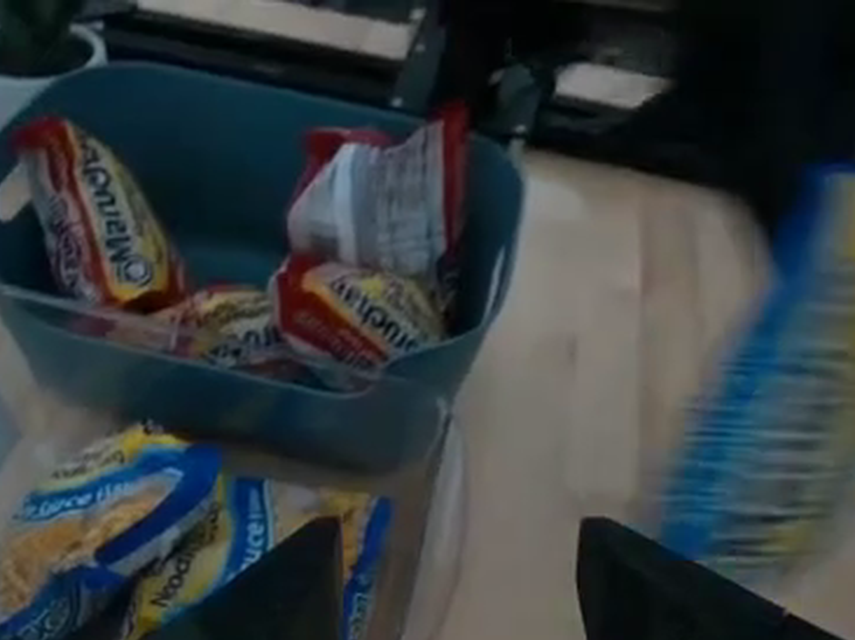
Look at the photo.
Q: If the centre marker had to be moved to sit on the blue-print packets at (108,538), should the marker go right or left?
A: left
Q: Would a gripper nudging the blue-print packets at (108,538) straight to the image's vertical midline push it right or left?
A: right
